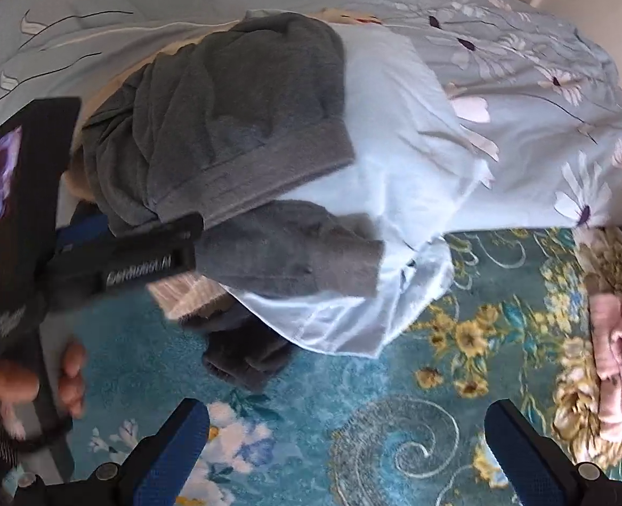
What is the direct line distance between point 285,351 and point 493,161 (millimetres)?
Close to 353 mm.
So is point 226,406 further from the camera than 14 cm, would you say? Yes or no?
Yes
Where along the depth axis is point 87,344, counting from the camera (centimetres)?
That's 32.0 cm.
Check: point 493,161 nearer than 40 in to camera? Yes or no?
Yes
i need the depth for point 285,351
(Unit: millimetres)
305 mm or so.
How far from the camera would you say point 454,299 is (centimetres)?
About 35.1 cm from the camera.
